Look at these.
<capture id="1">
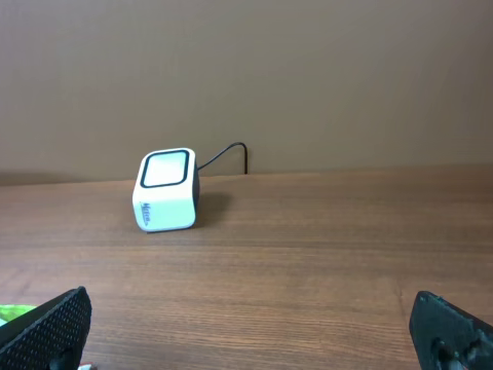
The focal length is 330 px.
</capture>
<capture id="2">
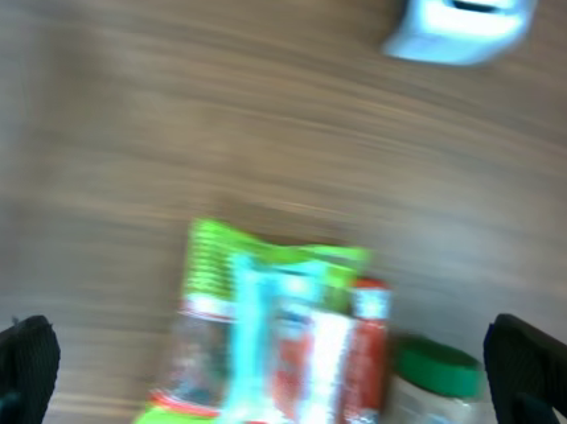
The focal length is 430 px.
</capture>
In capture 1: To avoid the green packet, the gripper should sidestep right.
